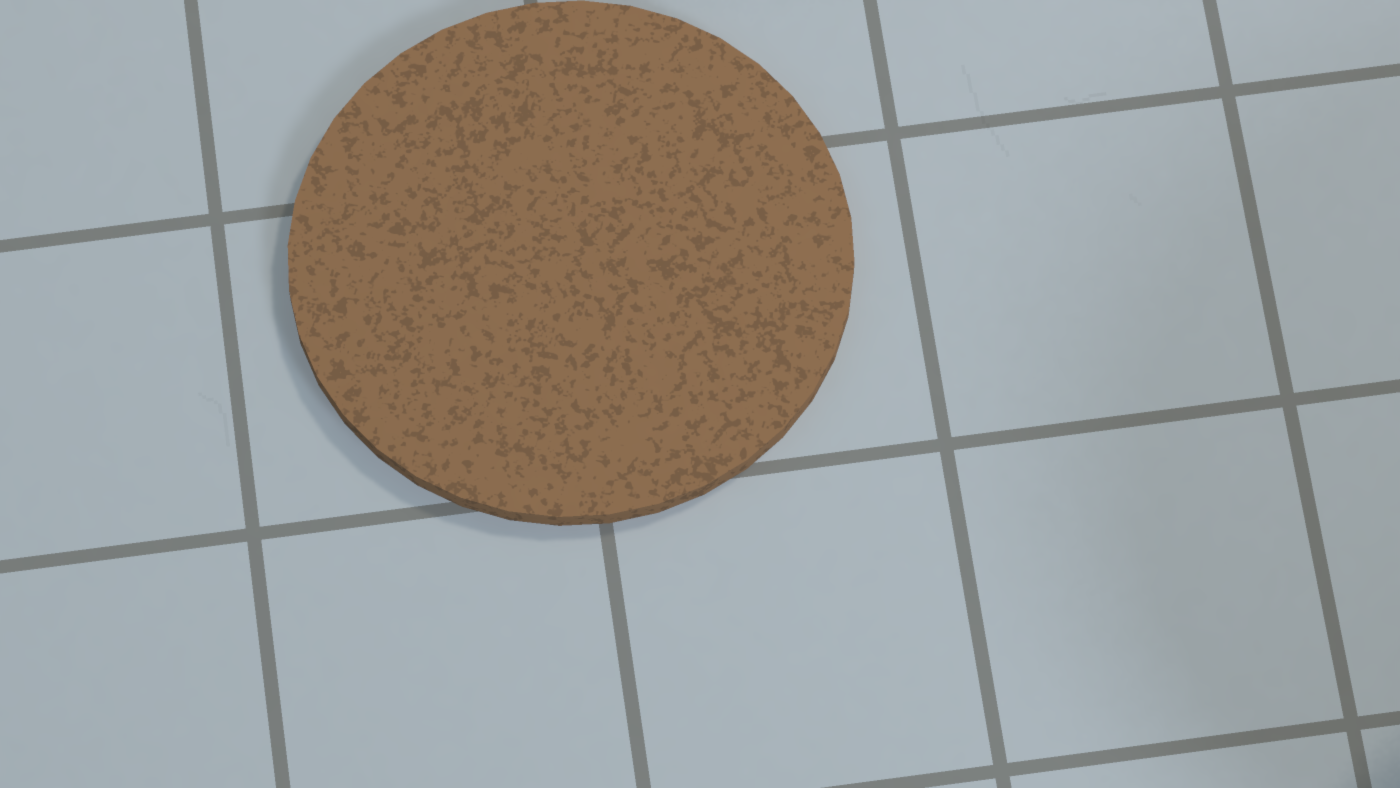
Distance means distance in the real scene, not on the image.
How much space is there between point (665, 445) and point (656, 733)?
0.162 feet

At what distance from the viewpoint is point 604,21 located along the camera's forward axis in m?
0.963

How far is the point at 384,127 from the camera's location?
0.955 meters

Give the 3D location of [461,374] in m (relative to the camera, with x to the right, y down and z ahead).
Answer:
(-0.040, -0.003, 0.937)

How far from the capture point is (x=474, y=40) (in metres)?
0.962

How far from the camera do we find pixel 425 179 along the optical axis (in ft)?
3.121

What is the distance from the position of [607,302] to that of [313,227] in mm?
52

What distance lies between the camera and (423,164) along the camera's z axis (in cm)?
95.2

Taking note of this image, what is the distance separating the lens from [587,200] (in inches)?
37.39

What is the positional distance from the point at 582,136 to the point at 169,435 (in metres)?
0.087

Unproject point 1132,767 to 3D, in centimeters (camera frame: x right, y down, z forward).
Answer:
(7.1, 6.1, 91.4)

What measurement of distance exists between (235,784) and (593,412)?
0.284 feet

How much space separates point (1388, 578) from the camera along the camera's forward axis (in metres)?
0.927

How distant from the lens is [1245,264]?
95.0 centimetres

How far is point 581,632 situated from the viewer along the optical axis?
0.923 m

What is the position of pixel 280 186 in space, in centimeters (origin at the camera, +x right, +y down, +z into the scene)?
(-7.2, -3.5, 95.5)

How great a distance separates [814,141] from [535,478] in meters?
0.078

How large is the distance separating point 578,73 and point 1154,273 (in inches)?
4.10
